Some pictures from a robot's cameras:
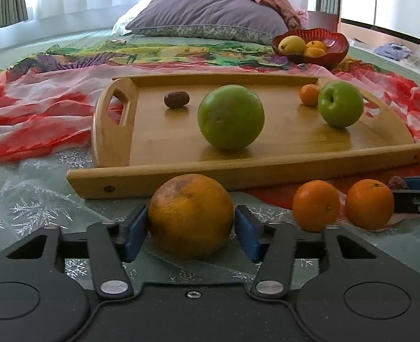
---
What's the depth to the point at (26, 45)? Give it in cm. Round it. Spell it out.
One hundred ten centimetres.
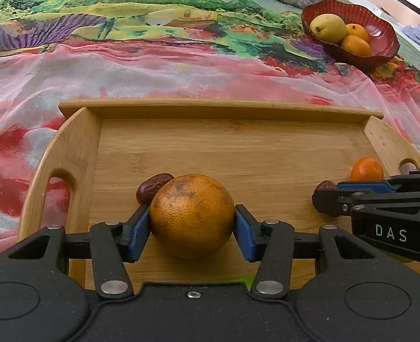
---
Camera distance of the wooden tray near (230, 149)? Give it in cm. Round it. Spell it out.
Twenty-three centimetres.
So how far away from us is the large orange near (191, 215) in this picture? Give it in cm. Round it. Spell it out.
Thirteen centimetres.
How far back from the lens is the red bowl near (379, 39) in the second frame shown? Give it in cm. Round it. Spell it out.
Forty-two centimetres.
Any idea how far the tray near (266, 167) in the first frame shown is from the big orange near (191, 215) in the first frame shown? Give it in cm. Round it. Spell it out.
Nine centimetres.
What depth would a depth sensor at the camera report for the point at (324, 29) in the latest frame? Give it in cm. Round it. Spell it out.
Forty centimetres.
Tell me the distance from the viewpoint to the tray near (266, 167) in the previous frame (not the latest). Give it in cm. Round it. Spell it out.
Twenty centimetres.
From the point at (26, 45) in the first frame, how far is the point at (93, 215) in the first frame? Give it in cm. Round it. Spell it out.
One hundred fifty centimetres.
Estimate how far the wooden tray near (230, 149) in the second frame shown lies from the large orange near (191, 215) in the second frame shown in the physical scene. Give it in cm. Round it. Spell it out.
Eleven centimetres.
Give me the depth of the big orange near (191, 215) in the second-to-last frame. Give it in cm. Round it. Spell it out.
Thirteen centimetres.
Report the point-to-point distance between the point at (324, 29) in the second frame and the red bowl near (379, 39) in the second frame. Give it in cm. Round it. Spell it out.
Fifteen centimetres.
